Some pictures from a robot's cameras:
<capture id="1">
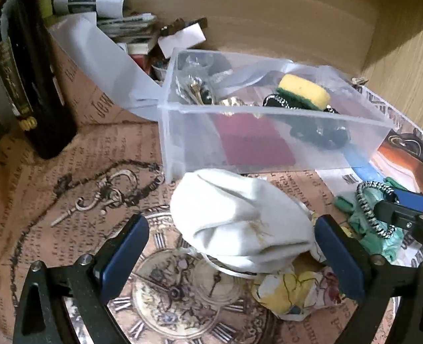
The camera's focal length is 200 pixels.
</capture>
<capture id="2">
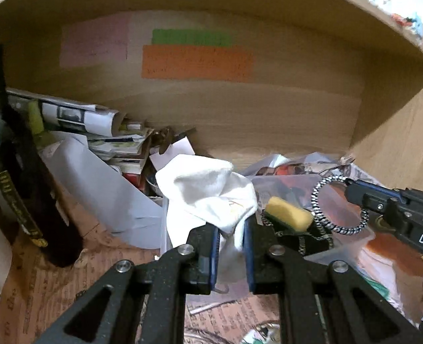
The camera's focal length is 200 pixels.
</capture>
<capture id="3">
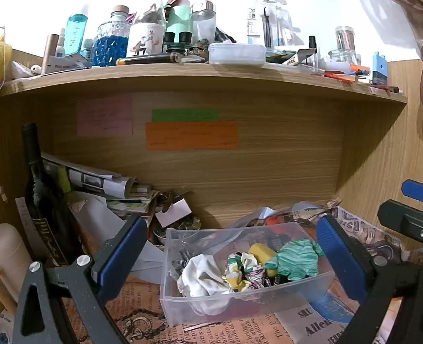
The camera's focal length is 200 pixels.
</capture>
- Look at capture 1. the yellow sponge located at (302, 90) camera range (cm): 21
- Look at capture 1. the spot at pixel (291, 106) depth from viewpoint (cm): 22
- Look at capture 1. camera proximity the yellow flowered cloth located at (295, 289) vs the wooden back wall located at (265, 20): yellow flowered cloth
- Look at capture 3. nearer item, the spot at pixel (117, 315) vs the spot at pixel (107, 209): spot at pixel (117, 315)
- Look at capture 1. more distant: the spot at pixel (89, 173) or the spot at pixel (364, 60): spot at pixel (364, 60)
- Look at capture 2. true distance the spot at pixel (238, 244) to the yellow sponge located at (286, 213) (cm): 16
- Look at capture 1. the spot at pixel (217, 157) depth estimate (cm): 17
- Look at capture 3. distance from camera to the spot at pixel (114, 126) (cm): 41
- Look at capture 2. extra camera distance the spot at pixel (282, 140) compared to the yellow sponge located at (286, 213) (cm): 19
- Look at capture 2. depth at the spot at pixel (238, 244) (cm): 11
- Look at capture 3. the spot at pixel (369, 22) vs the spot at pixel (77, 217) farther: spot at pixel (369, 22)
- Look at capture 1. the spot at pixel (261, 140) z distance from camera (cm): 16
